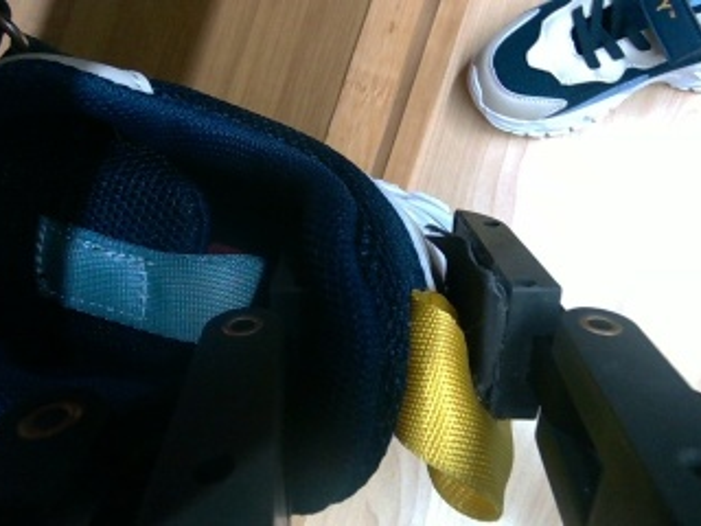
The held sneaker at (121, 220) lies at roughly 11.2 cm from the camera.
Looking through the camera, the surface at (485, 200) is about 36.3 cm away.
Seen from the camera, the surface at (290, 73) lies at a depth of 19.5 cm.
